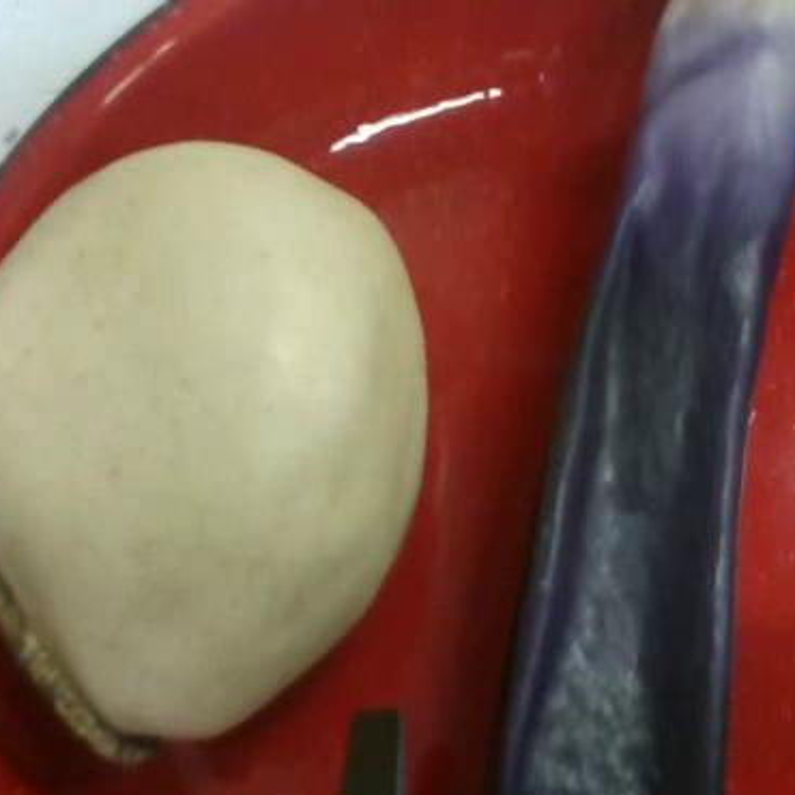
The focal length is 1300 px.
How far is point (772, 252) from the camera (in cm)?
21.0
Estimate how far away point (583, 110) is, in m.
0.255
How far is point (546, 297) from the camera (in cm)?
24.8
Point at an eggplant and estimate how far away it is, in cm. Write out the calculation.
Pixel: (639, 622)
Edge pixels: (557, 453), (740, 477)
Size in the image = √((740 − 557)² + (477 − 453)²) = 185 px
True size ≈ 2.8 cm
Depth = focal length × true size ÷ size in the image = 1300 × 2.8 ÷ 185 = 19.7 cm
